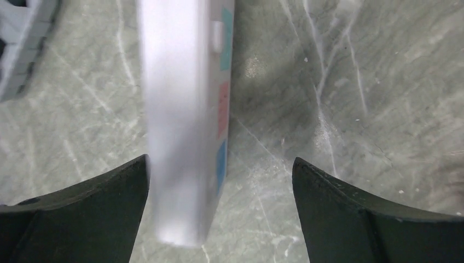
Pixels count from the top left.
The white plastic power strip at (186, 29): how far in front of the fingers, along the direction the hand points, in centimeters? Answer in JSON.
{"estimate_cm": 1.3}
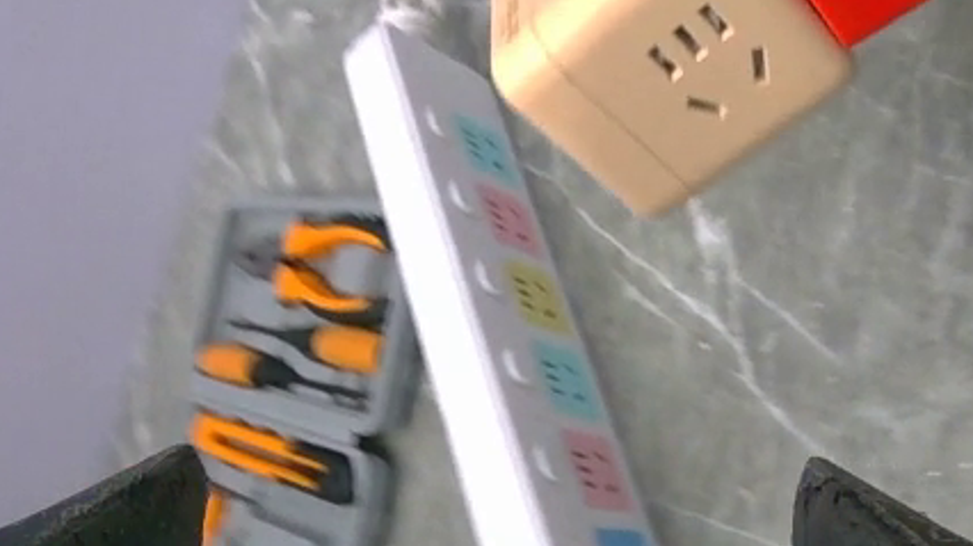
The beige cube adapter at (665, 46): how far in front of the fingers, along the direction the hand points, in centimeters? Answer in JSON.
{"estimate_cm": 9.0}
